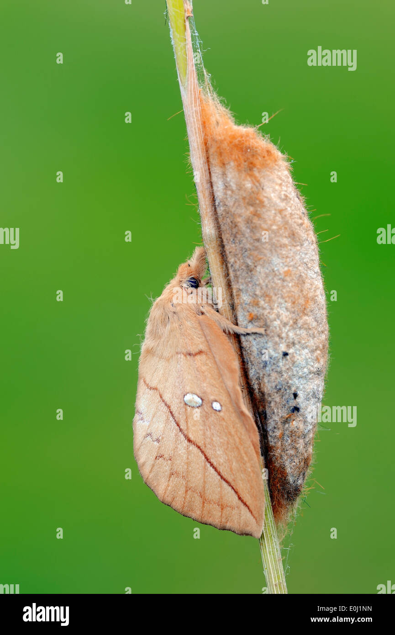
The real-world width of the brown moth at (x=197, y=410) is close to 14 millimetres.
